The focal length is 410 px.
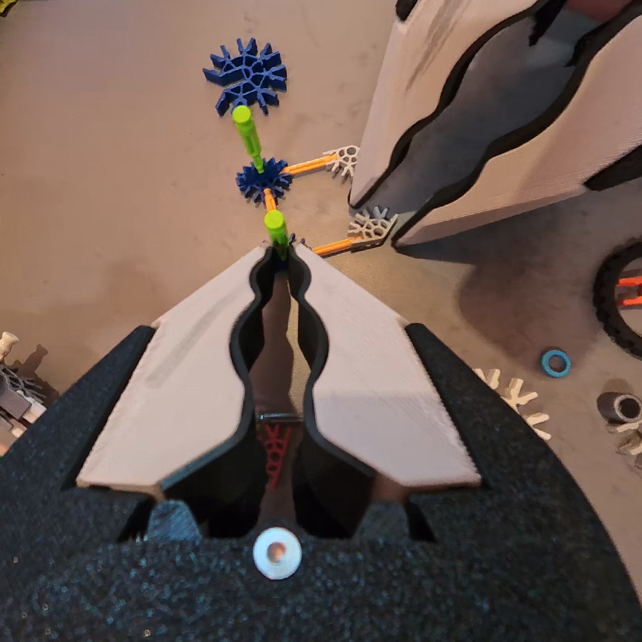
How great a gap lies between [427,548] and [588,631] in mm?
19

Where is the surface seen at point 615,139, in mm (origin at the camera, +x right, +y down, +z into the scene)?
(71, -46, 105)

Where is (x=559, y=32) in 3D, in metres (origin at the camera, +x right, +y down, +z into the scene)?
(0.100, -0.124, 0.175)

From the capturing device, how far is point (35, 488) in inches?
2.39

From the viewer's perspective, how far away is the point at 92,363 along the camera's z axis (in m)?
0.162

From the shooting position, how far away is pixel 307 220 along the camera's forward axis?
168mm

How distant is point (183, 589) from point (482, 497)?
0.044 m

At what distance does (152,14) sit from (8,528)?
222 millimetres

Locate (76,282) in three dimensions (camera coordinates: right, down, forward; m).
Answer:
(-0.107, -0.018, 0.167)

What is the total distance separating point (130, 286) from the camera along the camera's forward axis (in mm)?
166

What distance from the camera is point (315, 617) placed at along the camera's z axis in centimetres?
4.9

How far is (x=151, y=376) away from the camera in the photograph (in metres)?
0.080

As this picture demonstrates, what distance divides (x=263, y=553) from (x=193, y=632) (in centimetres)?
1.1

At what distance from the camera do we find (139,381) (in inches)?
3.10

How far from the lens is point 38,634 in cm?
4.5

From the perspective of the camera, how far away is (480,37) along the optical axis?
0.104m
